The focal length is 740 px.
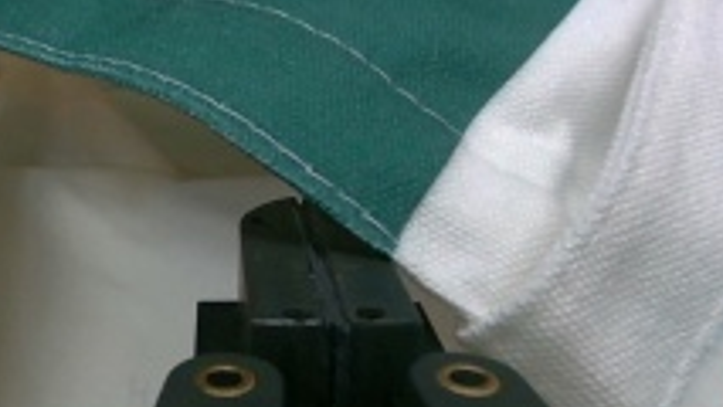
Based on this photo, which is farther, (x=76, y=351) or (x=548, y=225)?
(x=76, y=351)

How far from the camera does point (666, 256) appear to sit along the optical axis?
10.1cm

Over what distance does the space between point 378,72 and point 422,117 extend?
0.42 inches

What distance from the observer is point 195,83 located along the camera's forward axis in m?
0.107

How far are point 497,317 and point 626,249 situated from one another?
0.061 feet

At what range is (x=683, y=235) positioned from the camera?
0.103m

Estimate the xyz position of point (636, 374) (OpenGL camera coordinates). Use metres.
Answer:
(0.033, -0.021, -0.097)

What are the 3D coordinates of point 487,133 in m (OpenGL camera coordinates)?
(0.016, 0.009, -0.103)

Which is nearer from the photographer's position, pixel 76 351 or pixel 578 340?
pixel 578 340

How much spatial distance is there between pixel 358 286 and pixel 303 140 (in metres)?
0.023

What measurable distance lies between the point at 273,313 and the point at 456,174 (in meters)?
0.034

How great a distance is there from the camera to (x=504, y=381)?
74 millimetres

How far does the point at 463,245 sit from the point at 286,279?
2.4cm

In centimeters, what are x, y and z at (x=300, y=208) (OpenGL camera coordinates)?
(-1.1, -0.1, -12.5)

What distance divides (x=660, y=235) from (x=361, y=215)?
3.8 centimetres

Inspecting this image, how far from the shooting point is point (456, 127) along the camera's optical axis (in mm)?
104

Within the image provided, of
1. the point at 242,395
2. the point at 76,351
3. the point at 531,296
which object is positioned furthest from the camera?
the point at 76,351

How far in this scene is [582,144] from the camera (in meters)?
0.108

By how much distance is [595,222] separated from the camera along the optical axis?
0.097m

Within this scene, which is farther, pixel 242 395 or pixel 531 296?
pixel 531 296

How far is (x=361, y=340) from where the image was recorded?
79 millimetres

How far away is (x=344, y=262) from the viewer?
9.4cm

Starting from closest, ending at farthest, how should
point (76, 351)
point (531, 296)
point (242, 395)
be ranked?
point (242, 395)
point (531, 296)
point (76, 351)
